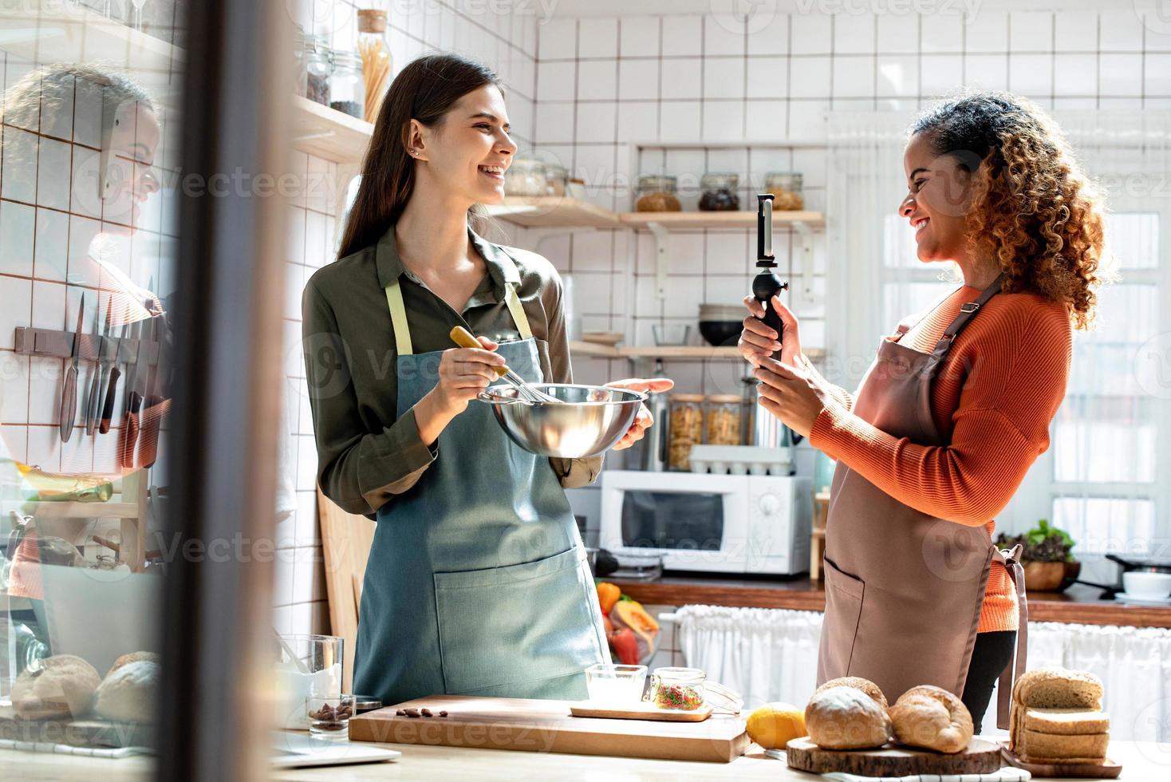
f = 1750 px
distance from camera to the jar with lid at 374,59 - 3.81 m
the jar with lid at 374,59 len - 0.24 m
